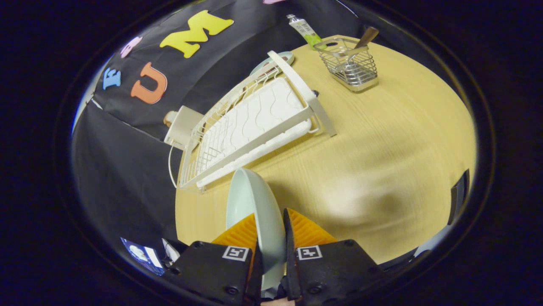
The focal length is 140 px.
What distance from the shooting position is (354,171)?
0.157 m

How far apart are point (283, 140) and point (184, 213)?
633mm

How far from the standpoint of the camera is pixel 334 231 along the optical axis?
13.7 cm

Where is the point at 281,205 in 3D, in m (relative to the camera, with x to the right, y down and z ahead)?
(0.010, 0.088, 0.205)

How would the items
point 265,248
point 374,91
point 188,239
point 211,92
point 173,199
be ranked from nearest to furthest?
1. point 265,248
2. point 374,91
3. point 188,239
4. point 211,92
5. point 173,199

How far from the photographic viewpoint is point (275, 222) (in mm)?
97

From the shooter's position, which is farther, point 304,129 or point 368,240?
point 304,129

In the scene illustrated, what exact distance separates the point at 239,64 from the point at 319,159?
2.317 ft

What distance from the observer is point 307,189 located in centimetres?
18.9

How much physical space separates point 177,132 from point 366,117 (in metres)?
0.628

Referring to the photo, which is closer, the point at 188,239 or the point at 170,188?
the point at 188,239

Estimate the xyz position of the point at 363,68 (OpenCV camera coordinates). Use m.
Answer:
(0.161, -0.184, 0.154)

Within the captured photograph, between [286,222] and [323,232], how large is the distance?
0.037 metres

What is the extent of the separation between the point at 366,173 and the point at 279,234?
134 mm

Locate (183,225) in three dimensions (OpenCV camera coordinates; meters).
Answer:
(-0.450, 0.386, 0.470)

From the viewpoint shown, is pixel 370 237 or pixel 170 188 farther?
pixel 170 188

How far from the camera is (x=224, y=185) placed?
13.79 inches

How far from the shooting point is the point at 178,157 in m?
0.901

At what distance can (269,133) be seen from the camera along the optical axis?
17.1cm

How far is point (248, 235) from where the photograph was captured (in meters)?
0.087

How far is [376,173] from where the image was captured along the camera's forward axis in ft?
0.446

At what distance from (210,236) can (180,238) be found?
1.391ft

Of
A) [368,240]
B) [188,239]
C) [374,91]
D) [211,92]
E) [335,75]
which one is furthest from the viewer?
[211,92]
